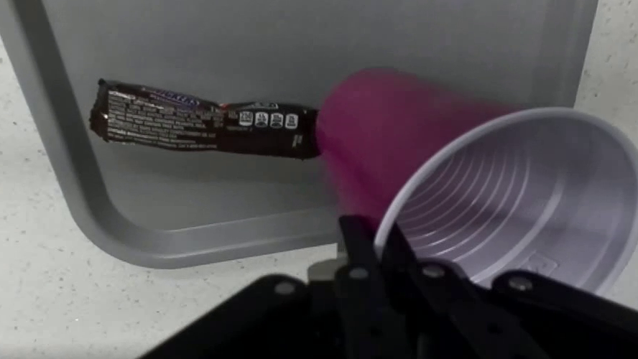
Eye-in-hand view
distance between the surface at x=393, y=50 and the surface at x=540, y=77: 9.5 centimetres.
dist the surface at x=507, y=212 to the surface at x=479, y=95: 13.7 centimetres.
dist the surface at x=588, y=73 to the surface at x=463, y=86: 8.1 centimetres.
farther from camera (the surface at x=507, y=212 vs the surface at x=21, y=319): The surface at x=21, y=319.
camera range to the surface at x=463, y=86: 32.4 centimetres.
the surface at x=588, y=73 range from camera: 34.0 centimetres.
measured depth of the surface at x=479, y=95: 33.1 centimetres.
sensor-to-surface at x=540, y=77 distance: 33.0 centimetres.
